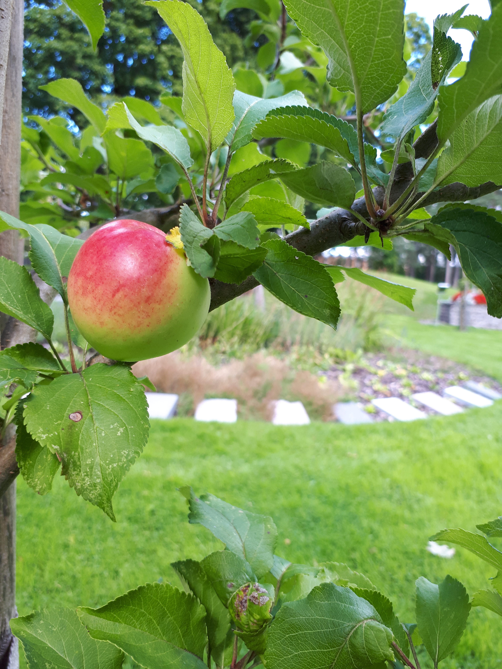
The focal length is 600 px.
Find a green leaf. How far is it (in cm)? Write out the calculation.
Position in the image: (91, 427)
Edges: (81, 372), (112, 519)
Apparent span = √((112 - 81)² + (519 - 372)²) = 150 px
Actual span ≈ 7.5 cm
Depth = focal length · actual span / apparent span = 600 · 7.5 / 150 = 30.0 cm
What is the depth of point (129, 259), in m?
0.324
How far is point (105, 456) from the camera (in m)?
0.293
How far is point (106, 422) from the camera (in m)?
0.303
